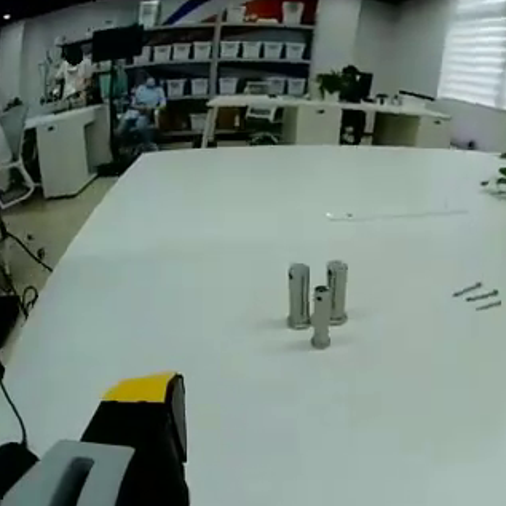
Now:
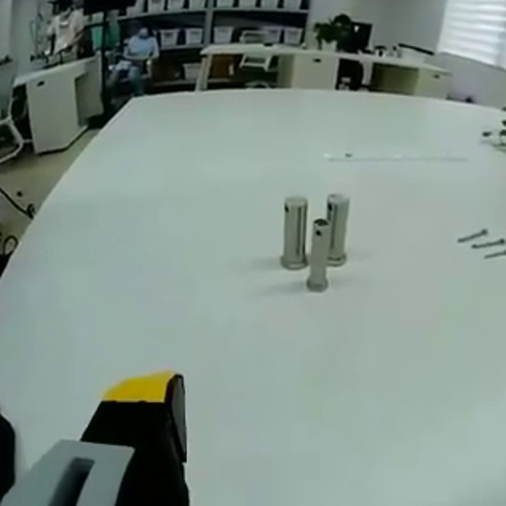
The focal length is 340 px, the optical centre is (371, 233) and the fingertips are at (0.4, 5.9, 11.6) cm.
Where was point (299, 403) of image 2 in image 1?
[303, 451]
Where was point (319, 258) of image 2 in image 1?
[321, 320]
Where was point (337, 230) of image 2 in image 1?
[337, 294]
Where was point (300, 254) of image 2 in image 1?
[305, 316]
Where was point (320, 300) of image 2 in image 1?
[323, 357]
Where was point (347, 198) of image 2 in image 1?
[345, 265]
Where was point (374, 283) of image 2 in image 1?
[375, 339]
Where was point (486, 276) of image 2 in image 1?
[480, 328]
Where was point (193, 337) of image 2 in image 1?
[203, 390]
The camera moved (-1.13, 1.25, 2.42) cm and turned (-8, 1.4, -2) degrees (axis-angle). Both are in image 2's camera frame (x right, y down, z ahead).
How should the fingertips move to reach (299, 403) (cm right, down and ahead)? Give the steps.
Same point in image 1: (303, 451)
Lens distortion: too large to triangulate
Depth ≈ 19.1 cm
Right of the camera ≈ -4.5 cm
Down from the camera ≈ 10.7 cm
From the fingertips = (right, down, depth) − fingertips = (-4.5, 10.7, 19.1) − (0.4, 5.9, 11.6) = (-4.9, 4.8, 7.5) cm
Is that point where the fingertips would close? no
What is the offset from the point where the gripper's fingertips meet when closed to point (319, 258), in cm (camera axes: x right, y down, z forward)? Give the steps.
Same point in image 1: (321, 320)
Lens distortion: too large to triangulate
Depth ≈ 26.7 cm
Right of the camera = (x − centre x) × depth ÷ focal length = (319 − 371) × 26.7 ÷ 340 = -4.1 cm
Down from the camera = (y − centre y) × depth ÷ focal length = (258 − 233) × 26.7 ÷ 340 = 2.0 cm
From the fingertips = (right, down, depth) − fingertips = (-4.1, 2.0, 26.7) − (0.4, 5.9, 11.6) = (-4.5, -3.9, 15.1) cm
Is that point where the fingertips would close? no
